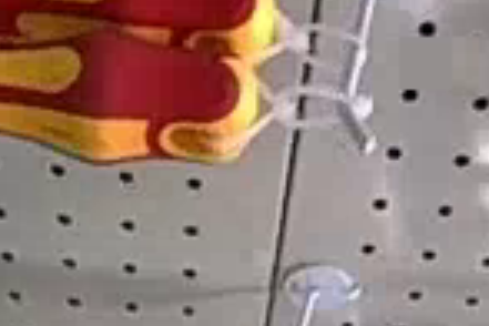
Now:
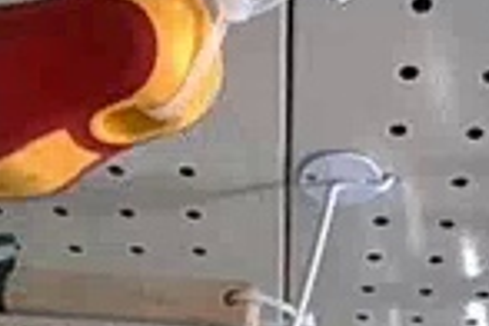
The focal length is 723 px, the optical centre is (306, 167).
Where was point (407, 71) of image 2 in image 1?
[379, 203]
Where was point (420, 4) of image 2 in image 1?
[392, 154]
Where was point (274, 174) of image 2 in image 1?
[262, 280]
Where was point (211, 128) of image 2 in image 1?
[216, 236]
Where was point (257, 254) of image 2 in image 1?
out of view
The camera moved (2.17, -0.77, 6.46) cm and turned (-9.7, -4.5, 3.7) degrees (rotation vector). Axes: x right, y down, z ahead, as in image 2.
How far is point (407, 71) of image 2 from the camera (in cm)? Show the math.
In image 1: (379, 203)
Lens distortion: small
Corrected for the turn = (379, 203) rotated by (9.7, 4.5, -3.7) degrees = (436, 73)
Parallax in x = 436 - 407 = 29 px
Pixels from centre = 436 - 306 = 130 px
Depth = (focal length * move right - pixels from centre * move ahead) / parallax = (723 * 2.17 - 130 * 6.46) / 29 = (1568.91 - 839.8) / 29 = 729.11 / 29 = 25.1 cm
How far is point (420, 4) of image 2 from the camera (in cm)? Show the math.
In image 1: (392, 154)
Lens distortion: small
Corrected for the turn = (392, 154) rotated by (9.7, 4.5, -3.7) degrees = (447, 21)
Parallax in x = 447 - 420 = 27 px
Pixels from centre = 447 - 306 = 141 px
Depth = (focal length * move right - pixels from centre * move ahead) / parallax = (723 * 2.17 - 141 * 6.46) / 27 = (1568.91 - 910.86) / 27 = 658.05 / 27 = 24.4 cm
